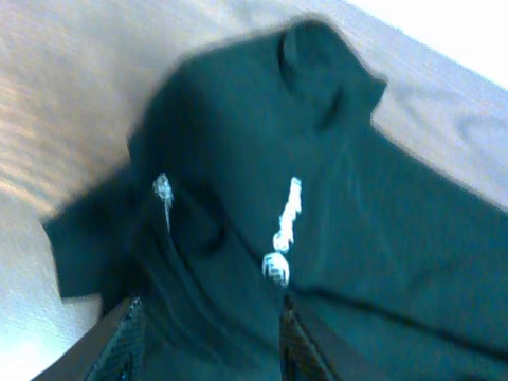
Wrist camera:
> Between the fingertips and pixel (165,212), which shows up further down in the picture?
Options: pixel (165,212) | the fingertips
the fingertips
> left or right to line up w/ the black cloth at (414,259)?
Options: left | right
right
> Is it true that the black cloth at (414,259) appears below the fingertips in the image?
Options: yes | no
no
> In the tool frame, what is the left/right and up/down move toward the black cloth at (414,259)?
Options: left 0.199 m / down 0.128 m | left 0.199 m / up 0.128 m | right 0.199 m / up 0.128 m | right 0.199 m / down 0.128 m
right 0.199 m / down 0.128 m
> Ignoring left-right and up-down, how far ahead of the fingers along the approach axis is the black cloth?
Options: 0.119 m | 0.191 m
0.191 m
